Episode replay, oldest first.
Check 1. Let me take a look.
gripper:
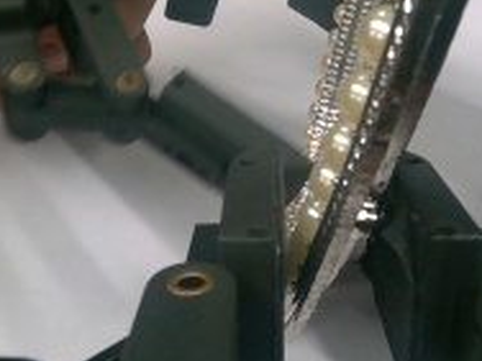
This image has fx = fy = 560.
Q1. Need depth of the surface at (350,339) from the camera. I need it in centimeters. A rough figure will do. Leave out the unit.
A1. 16

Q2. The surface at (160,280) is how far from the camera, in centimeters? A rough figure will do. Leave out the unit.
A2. 7

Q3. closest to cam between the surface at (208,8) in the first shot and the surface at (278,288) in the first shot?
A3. surface at (278,288) in the first shot

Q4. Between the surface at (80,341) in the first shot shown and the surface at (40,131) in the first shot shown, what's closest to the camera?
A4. surface at (40,131) in the first shot shown

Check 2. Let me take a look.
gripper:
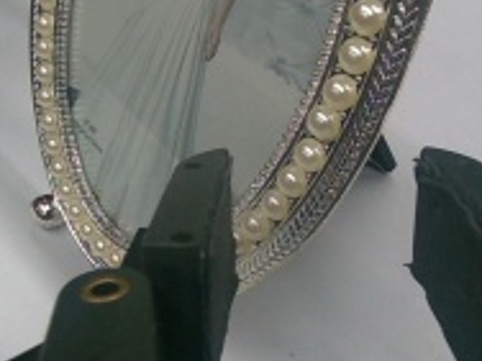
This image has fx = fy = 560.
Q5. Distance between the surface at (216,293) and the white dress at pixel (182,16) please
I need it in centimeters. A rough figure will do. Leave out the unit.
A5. 9

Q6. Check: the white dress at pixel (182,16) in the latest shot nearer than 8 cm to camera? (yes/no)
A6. No

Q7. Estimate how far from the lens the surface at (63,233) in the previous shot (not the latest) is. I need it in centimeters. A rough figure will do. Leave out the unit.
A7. 21

